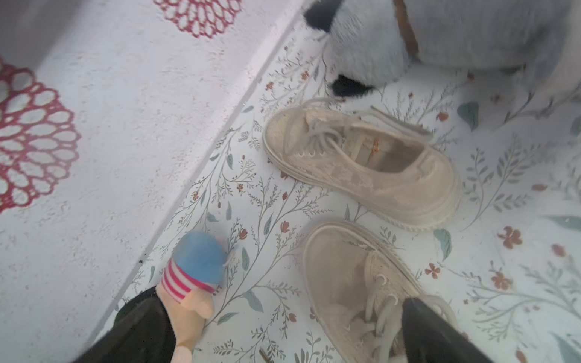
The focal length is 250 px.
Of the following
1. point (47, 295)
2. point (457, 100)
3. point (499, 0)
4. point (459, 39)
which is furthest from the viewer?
point (47, 295)

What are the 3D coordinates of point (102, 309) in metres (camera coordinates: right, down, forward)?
(-0.370, 0.234, 0.507)

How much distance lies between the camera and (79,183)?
0.39 meters

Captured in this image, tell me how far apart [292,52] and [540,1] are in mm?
337

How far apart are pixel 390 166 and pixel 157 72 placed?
0.38 metres

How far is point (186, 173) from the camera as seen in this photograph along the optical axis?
0.50 metres

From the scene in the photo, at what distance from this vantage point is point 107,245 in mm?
462

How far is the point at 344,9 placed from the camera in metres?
0.28

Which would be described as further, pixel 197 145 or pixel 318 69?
pixel 197 145

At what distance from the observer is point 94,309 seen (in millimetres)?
496

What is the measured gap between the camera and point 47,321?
1.472 ft

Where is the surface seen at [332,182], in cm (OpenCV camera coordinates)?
(4.5, 0.1, 27.4)

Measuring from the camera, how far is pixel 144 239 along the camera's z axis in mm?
504

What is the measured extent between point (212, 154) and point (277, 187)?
178 millimetres

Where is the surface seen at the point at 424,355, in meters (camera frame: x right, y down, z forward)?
(0.044, 0.053, 0.086)

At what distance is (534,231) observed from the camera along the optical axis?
21.2 centimetres

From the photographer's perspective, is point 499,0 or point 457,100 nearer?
point 499,0

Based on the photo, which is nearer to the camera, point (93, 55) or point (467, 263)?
point (467, 263)

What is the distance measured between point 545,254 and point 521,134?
0.10 meters

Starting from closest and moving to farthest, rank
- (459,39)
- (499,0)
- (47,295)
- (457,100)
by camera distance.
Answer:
1. (499,0)
2. (459,39)
3. (457,100)
4. (47,295)

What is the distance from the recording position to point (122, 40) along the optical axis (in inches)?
13.78

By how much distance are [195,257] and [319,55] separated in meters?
0.34

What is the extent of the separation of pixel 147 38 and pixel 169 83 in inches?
2.66
